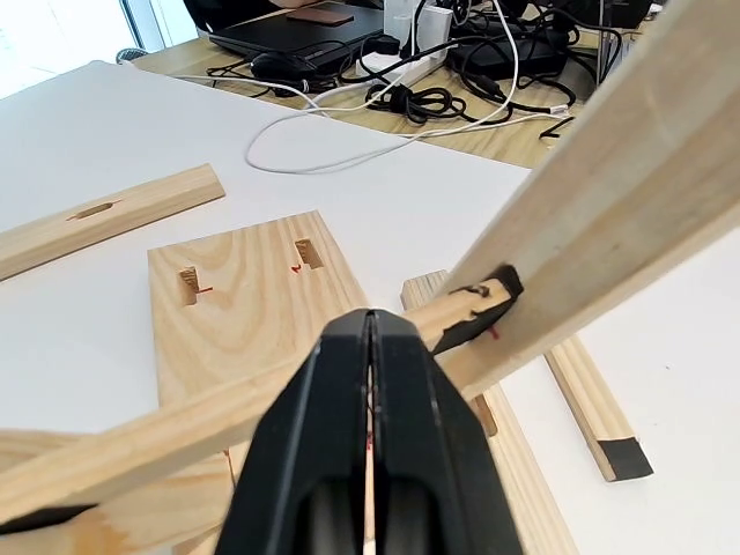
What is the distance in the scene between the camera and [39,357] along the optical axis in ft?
0.71

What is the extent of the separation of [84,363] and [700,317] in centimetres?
39.0

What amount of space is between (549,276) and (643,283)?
0.02 m

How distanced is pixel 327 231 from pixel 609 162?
0.18 metres

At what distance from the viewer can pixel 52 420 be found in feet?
0.63

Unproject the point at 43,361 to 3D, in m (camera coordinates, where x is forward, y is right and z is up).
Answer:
(0.215, -0.200, -0.039)

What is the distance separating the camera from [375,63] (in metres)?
0.50

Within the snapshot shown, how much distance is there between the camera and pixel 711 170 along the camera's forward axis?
2.77 inches

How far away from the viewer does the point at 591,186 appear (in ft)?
0.28

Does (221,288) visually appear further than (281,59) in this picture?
No

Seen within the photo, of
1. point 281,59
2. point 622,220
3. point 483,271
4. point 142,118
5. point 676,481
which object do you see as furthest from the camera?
point 281,59

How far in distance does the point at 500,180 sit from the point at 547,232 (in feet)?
0.80

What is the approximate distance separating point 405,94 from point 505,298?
0.43 meters

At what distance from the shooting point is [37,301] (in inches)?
9.59

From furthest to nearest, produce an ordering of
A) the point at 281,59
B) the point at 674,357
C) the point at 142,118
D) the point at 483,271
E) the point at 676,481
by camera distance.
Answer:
the point at 281,59, the point at 142,118, the point at 674,357, the point at 676,481, the point at 483,271

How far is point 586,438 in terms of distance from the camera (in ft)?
0.61

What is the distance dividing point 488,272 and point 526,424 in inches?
4.59

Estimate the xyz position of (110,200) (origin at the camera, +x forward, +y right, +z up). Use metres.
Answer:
(0.291, -0.215, 0.081)

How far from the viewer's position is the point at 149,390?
199 millimetres

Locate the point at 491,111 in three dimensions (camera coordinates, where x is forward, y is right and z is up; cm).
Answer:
(43.0, 15.0, 22.8)

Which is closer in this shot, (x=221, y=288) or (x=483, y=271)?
(x=483, y=271)

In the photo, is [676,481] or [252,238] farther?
[252,238]

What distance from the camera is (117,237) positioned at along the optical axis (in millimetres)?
278
